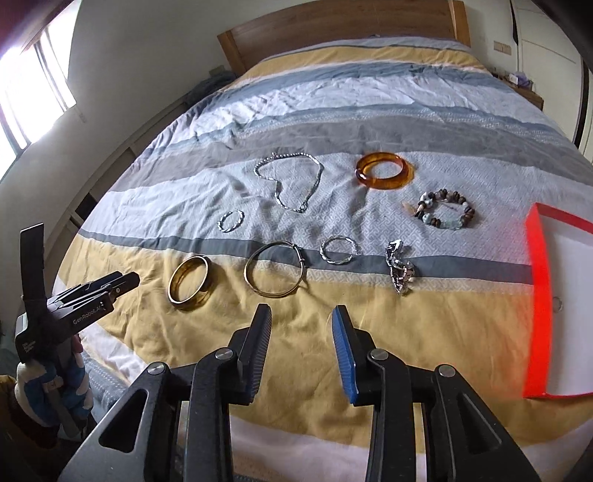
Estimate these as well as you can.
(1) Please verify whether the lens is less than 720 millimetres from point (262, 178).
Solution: yes
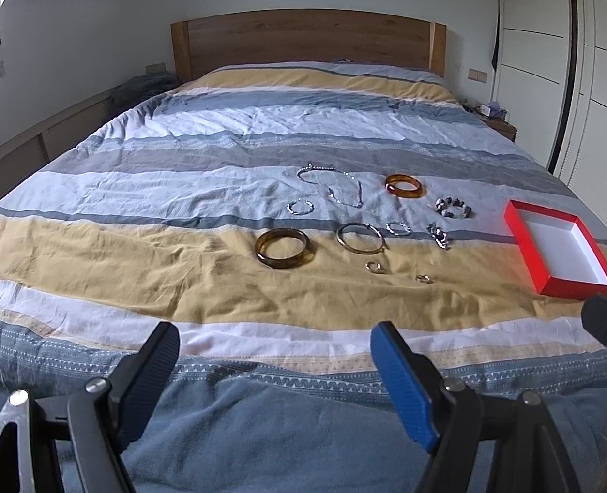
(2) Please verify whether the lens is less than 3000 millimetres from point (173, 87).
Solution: yes
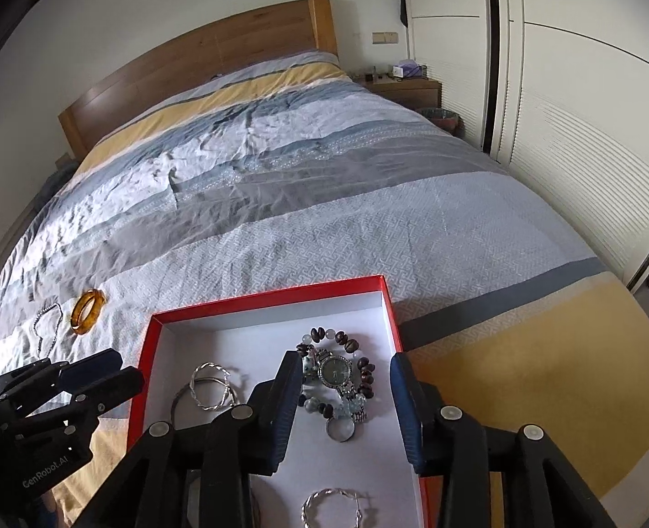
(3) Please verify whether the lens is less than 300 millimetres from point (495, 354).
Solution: yes
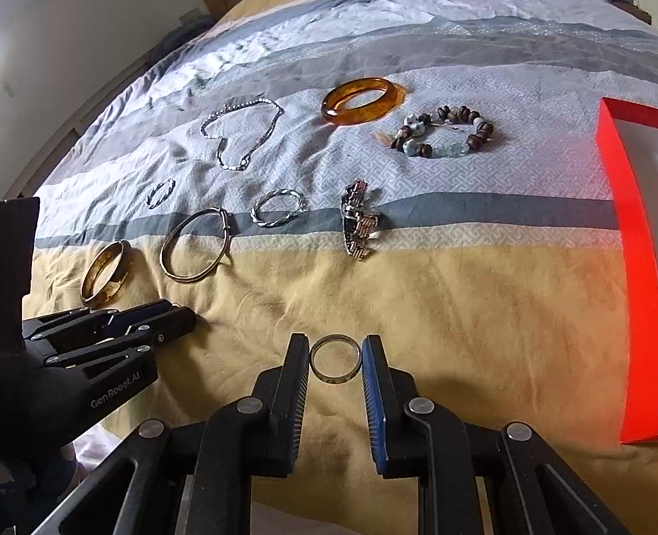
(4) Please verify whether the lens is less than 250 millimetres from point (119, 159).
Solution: no
